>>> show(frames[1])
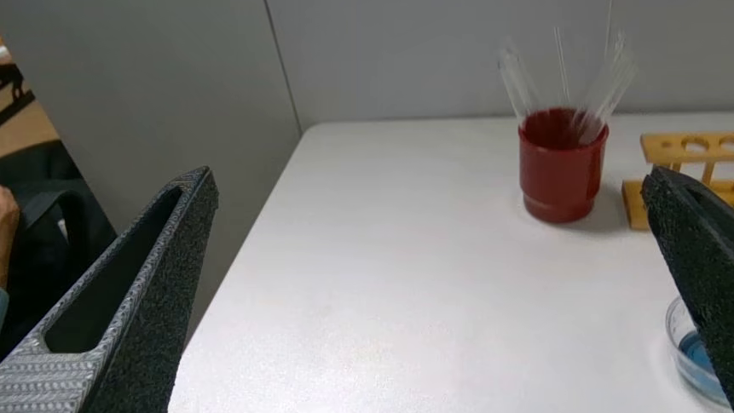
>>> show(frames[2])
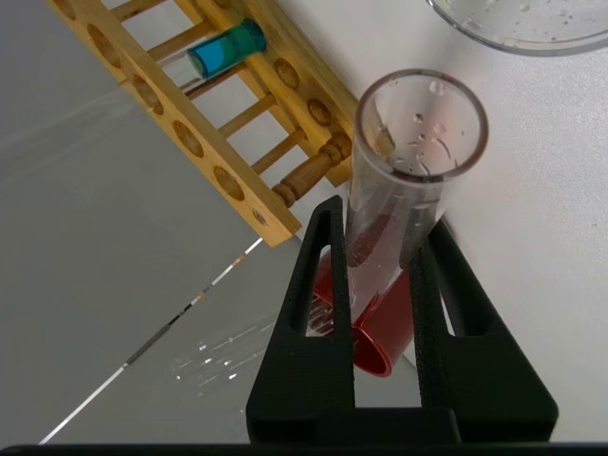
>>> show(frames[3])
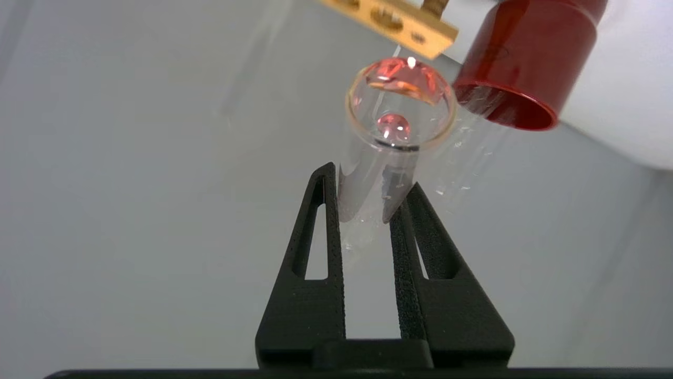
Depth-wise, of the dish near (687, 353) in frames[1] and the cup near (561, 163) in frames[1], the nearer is the dish.
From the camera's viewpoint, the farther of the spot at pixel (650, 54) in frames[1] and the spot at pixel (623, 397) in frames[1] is the spot at pixel (650, 54) in frames[1].
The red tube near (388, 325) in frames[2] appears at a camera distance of 8.9 inches.
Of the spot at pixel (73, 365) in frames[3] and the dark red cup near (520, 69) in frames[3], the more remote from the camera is the spot at pixel (73, 365) in frames[3].
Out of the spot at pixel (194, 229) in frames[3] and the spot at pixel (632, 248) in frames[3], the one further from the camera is the spot at pixel (632, 248) in frames[3].
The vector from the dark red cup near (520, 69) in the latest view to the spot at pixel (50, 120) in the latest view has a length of 18.7 inches.
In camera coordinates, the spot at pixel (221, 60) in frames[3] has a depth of 15.7 inches.
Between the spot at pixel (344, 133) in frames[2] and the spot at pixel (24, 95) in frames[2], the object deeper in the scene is the spot at pixel (24, 95) in frames[2].
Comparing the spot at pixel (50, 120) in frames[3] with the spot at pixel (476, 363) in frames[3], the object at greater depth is the spot at pixel (50, 120) in frames[3].
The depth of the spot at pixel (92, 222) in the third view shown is 16.0 inches.
